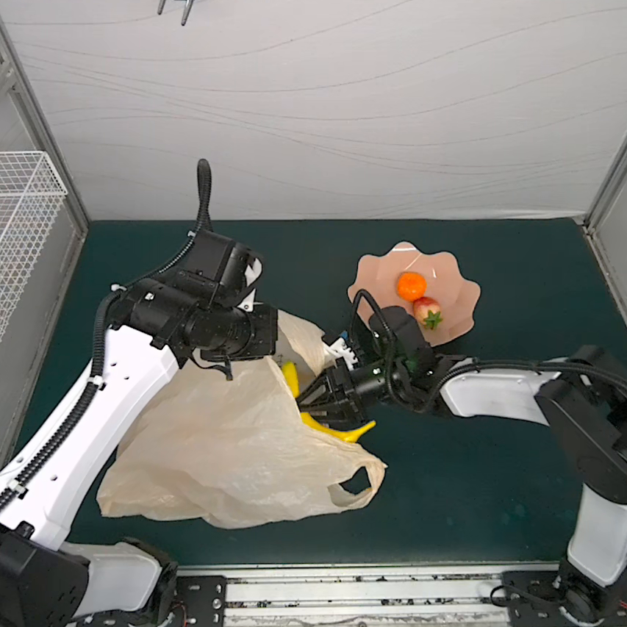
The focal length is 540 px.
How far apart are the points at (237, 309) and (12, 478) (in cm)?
31.3
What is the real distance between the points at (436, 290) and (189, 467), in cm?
60.2
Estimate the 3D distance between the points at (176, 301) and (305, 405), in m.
0.352
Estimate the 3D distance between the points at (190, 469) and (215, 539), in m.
0.160
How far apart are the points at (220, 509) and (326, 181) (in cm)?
70.6
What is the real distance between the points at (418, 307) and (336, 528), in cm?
43.0
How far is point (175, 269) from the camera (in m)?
0.581
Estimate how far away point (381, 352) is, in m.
0.754
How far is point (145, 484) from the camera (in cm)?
78.1
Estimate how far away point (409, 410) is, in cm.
70.6
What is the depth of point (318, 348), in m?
0.848
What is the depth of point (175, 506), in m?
0.798
